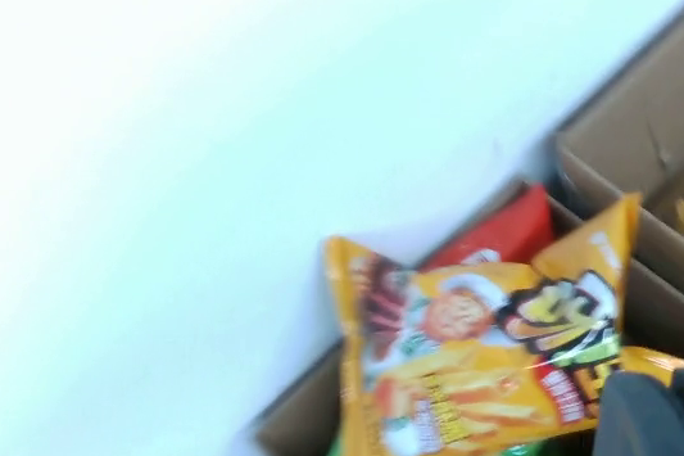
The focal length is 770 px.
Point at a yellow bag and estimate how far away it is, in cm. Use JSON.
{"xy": [460, 375], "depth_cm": 52.6}
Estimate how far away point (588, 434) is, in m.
0.59
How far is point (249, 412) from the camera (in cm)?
64.1
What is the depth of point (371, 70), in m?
0.47
